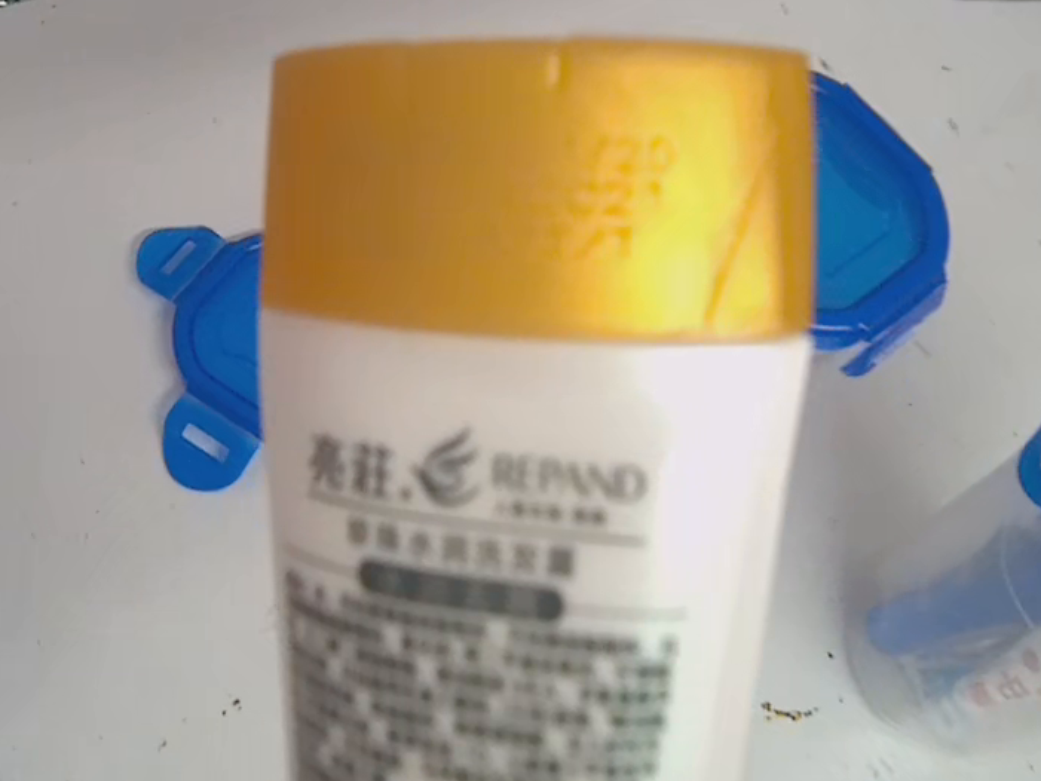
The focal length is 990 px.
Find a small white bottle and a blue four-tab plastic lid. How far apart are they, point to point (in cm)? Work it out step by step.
Small white bottle: at (535, 210), depth: about 6.7 cm
Blue four-tab plastic lid: at (881, 204), depth: about 27.2 cm
Gap across the image: about 11.0 cm
Depth gap = 27.2 - 6.7 = 20.5 cm
Distance = sqrt(gap across the image^2 + depth gap^2) = sqrt(11.0^2 + 20.5^2) = 23.3 cm
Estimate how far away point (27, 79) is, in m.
0.431
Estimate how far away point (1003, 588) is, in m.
0.282
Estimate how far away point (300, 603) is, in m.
0.079
